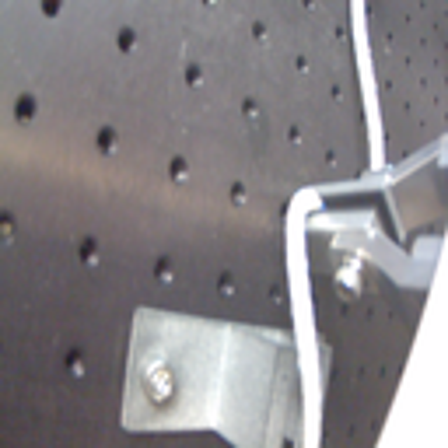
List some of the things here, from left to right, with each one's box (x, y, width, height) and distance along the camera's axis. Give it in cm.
silver metal bracket: [122, 308, 179, 140], 11.5 cm
silver screw: [144, 360, 31, 46], 10.3 cm
white cable: [287, 189, 35, 259], 11.0 cm
white cable: [350, 0, 35, 172], 16.5 cm

